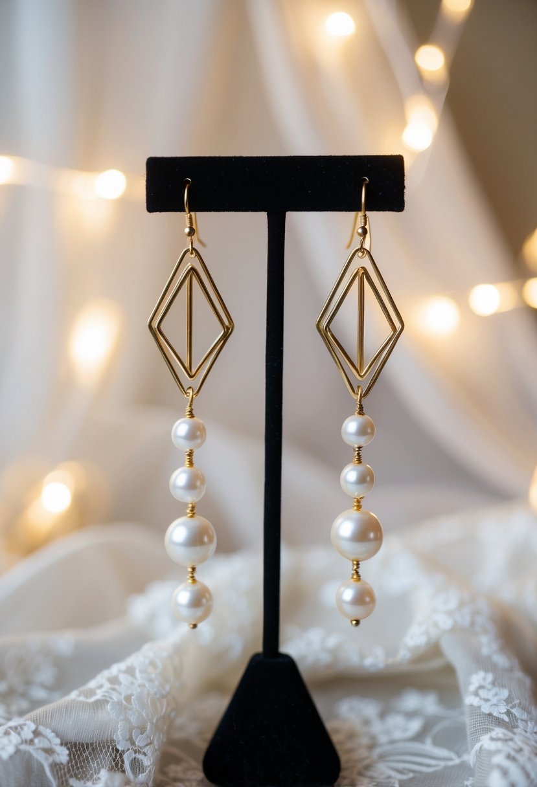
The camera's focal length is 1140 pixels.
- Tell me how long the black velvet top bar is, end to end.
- 0.050 m end to end.
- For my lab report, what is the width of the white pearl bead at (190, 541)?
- Around 0.010 m across.
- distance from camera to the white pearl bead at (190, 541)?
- Approximately 0.225 m.
